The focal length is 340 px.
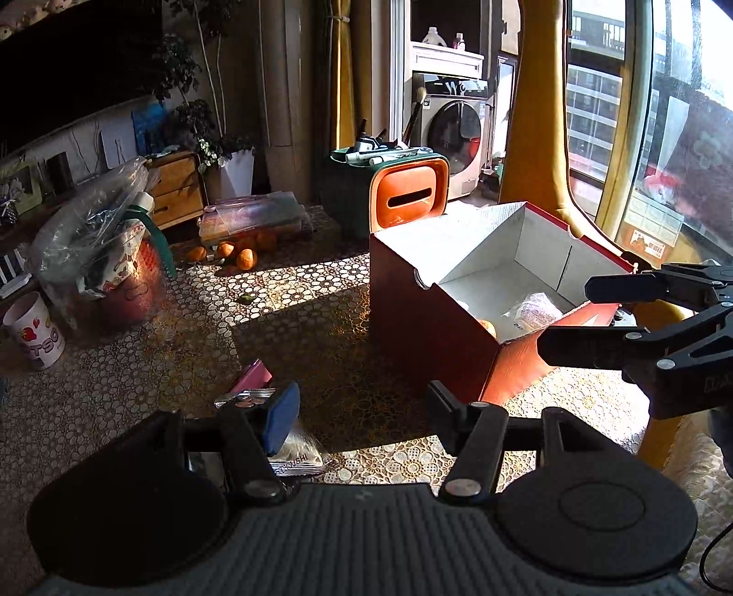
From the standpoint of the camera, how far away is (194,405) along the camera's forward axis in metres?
0.323

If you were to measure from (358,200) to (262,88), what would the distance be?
1426 mm

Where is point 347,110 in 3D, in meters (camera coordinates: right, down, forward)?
(-0.075, -0.948, 1.475)

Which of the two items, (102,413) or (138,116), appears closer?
(102,413)

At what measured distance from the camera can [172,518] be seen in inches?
1.80

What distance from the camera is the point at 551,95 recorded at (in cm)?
55.8

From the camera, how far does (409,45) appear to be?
1338 millimetres

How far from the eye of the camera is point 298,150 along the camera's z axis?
1603 millimetres

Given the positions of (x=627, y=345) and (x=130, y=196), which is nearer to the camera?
(x=627, y=345)

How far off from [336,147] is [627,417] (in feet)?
5.231

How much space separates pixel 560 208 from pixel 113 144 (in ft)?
6.588

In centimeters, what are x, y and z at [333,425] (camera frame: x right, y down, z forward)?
(-2.7, 11.3, 31.0)

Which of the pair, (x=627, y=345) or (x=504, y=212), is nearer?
(x=627, y=345)

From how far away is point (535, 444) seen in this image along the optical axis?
0.083 metres

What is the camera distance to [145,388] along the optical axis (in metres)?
0.335

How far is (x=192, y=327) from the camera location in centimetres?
42.0

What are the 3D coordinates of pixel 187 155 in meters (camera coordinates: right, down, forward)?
(-0.835, -0.716, 1.374)

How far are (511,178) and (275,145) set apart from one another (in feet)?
4.340

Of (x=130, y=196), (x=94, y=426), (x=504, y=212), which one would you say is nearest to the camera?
(x=94, y=426)

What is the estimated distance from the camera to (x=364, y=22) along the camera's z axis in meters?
1.204

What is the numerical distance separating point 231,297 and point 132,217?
0.184 metres

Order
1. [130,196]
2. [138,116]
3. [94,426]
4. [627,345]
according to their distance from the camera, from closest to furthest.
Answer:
[627,345], [94,426], [130,196], [138,116]

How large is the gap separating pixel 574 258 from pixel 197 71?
1.780 m
